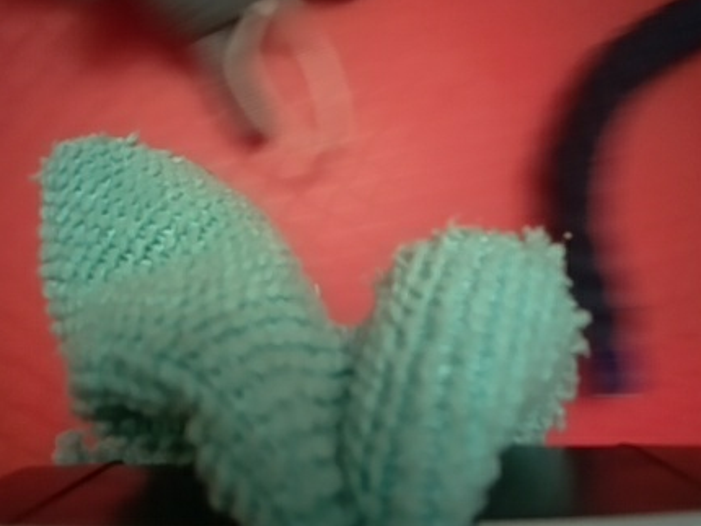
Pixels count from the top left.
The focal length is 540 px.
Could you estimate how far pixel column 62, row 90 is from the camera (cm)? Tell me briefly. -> The z-distance from the camera to pixel column 62, row 90 is 13.9 cm.
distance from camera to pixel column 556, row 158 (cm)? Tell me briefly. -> Pixel column 556, row 158 appears at a camera distance of 16.2 cm.
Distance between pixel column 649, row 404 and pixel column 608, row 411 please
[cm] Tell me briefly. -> Taking depth into account, pixel column 649, row 404 and pixel column 608, row 411 are 1.5 cm apart.
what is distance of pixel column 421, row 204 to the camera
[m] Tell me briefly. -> The distance between the lens and pixel column 421, row 204 is 0.154 m.
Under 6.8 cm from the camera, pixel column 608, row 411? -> no
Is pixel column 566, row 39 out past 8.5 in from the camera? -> no
